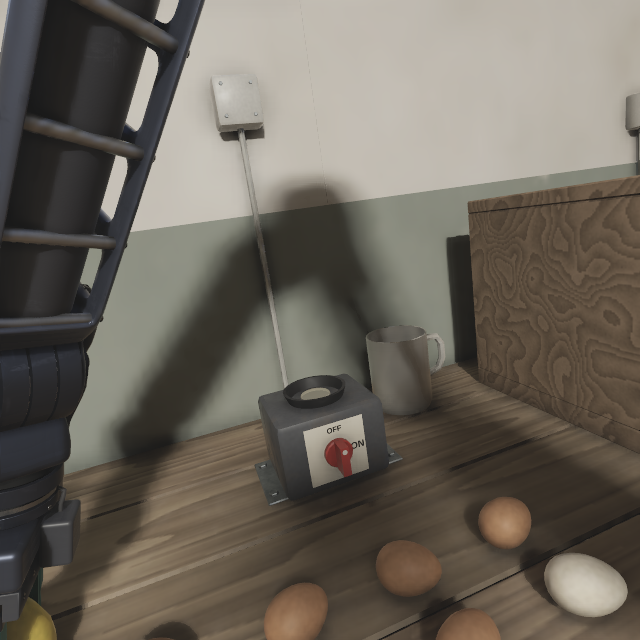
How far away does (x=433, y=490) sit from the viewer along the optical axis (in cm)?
48.3

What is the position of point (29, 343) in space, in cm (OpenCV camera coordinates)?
(-18.3, 1.5, 26.0)

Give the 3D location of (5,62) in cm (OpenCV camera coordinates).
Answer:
(-13.0, -10.7, 17.1)

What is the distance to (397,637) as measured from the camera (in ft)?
1.057

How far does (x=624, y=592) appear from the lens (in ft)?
0.999

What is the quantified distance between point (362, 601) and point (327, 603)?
3.9 cm

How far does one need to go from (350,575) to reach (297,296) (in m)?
0.446

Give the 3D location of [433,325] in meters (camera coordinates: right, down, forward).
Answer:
(0.228, 0.011, 0.829)

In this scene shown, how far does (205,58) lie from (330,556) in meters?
0.684

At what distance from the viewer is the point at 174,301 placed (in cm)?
66.1

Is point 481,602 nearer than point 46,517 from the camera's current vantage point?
No

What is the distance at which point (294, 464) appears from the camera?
1.603 ft

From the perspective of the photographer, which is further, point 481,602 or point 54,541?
point 481,602

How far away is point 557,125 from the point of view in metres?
0.848

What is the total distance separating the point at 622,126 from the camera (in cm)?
90.5

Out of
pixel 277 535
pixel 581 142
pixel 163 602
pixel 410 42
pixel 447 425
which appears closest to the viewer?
pixel 163 602

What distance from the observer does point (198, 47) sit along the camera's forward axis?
2.012 feet

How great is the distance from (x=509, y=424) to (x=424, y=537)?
10.14 inches

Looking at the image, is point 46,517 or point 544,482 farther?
point 544,482

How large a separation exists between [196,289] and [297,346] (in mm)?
200

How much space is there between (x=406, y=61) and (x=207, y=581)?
0.816 meters

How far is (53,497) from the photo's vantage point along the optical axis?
30.5 centimetres

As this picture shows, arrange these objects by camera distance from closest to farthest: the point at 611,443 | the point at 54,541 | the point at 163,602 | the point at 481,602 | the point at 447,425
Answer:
the point at 54,541 → the point at 481,602 → the point at 163,602 → the point at 611,443 → the point at 447,425
